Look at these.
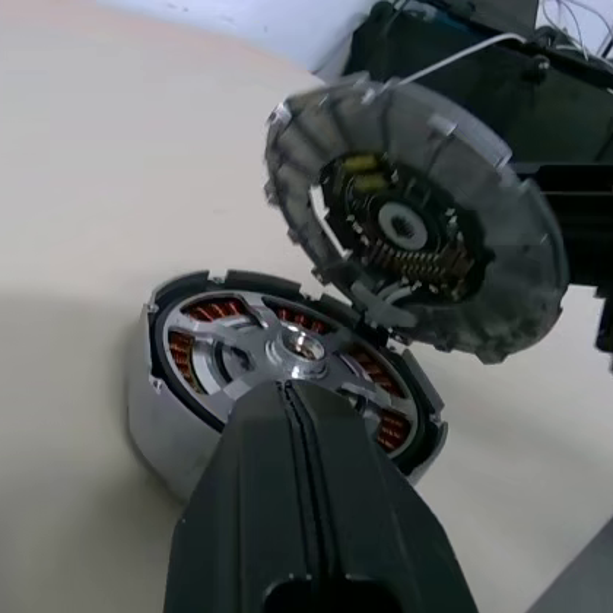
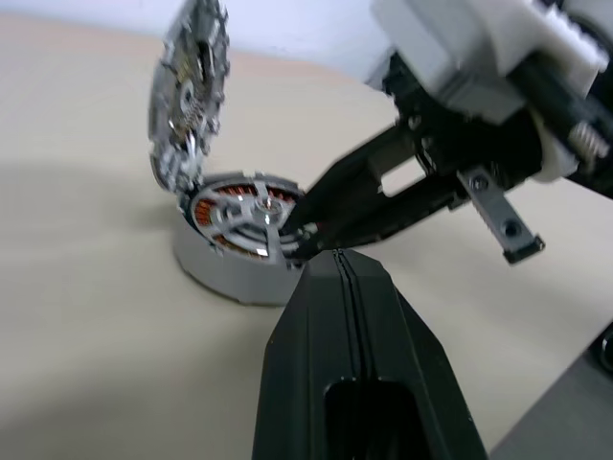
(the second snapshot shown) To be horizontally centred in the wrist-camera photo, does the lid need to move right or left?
Right.
